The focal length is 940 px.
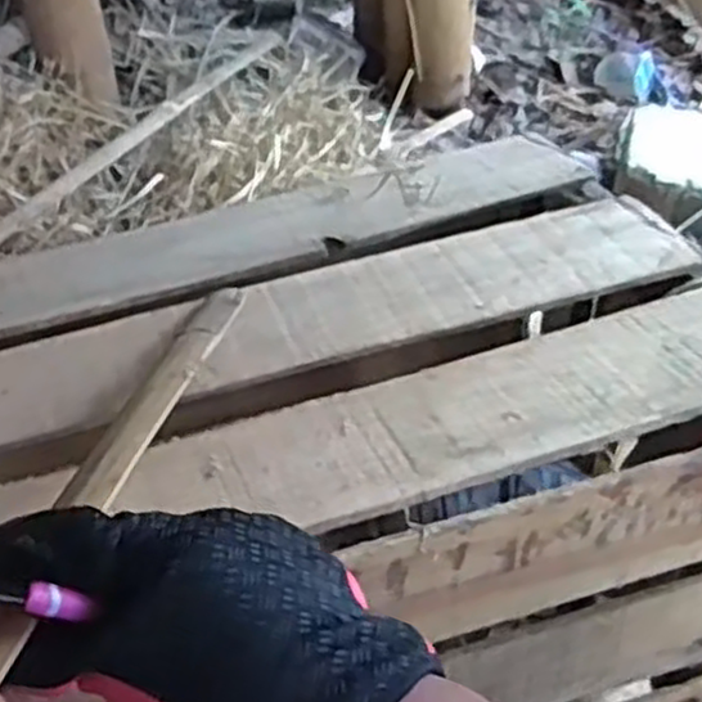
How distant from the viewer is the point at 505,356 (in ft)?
1.865

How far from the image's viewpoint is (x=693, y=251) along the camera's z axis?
2.113 feet

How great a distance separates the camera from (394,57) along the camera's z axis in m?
1.480

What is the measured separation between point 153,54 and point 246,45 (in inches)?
5.34

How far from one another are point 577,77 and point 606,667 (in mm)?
1164

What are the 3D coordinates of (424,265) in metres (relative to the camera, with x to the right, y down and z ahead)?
(0.047, -0.056, 0.641)

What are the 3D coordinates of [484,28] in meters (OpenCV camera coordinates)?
(0.215, -0.534, 1.660)

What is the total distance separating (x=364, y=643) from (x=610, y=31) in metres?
1.522

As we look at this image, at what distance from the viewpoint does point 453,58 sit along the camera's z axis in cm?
144.1

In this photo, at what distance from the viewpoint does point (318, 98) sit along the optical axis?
4.373 feet

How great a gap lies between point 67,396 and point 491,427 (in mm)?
248

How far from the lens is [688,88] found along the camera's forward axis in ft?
5.044

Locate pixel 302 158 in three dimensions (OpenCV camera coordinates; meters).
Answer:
(-0.064, -0.239, 1.203)

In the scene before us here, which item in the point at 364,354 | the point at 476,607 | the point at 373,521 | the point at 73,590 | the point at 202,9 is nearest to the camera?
the point at 73,590

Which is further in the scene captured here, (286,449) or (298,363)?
(298,363)

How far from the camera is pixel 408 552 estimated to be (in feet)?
1.544

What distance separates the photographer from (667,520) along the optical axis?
1.737ft

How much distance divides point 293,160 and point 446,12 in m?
0.374

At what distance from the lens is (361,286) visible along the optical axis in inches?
24.60

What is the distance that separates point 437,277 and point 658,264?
14.1 centimetres

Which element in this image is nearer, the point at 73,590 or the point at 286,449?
the point at 73,590

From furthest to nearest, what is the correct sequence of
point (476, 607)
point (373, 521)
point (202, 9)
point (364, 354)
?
point (202, 9), point (364, 354), point (476, 607), point (373, 521)

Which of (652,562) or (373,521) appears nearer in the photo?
(373,521)
